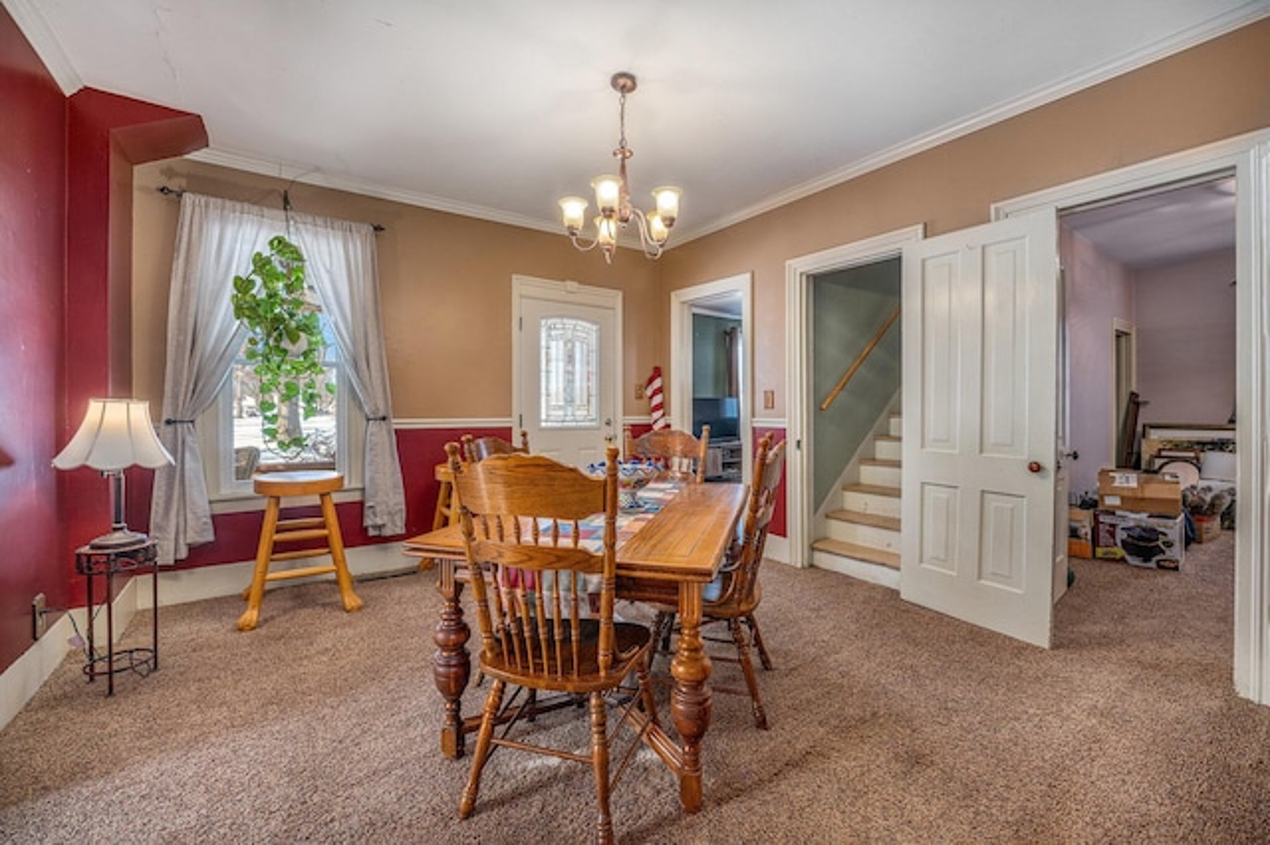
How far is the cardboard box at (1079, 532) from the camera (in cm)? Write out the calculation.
Endpoints: (1080, 507), (1080, 558)
Actual span ~ 39.6 cm
Apparent span = 558 - 507 = 51 px
Focal length ~ 540 px
Depth = focal length * actual span / apparent span = 540 * 39.6 / 51 = 419.3 cm
